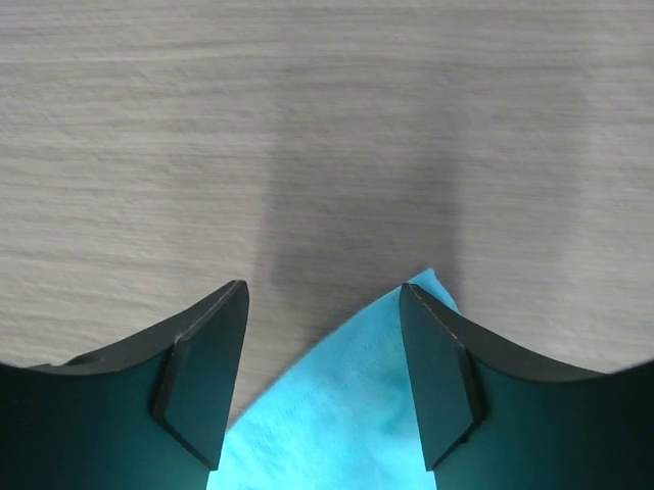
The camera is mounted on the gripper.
For this image, determine the depth of the point at [71, 237]. Answer in a sentence.
Answer:
It's 18.3 cm away.
Camera distance of the point at [130, 360]? Answer in a sentence.
Answer:
It's about 7.4 cm away.
How much is the distance from the point at [511, 120] to the point at [436, 177]? Tell me briefly.
Answer:
Approximately 3.2 cm.
The point at [3, 250] is how far from the camera? Answer in a sentence.
Answer:
It's about 19.2 cm away.
30 cm: is the point at [330, 153] farther than that from the camera?
Answer:
No.
what depth is the point at [436, 177] at
Answer in a sentence.
Answer:
That's 14.7 cm.
